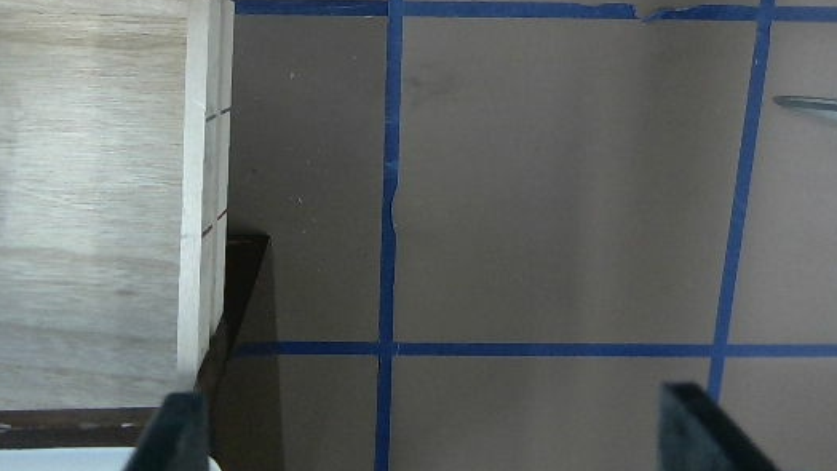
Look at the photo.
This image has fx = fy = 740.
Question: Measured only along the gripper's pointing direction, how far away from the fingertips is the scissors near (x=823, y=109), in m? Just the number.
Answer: 0.337

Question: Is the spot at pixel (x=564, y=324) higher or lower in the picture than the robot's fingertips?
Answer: higher

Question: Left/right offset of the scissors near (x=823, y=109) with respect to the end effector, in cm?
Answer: 28.3 to the right

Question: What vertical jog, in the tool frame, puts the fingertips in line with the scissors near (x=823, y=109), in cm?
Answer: 3.9 up

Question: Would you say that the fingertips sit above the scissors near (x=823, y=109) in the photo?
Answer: no

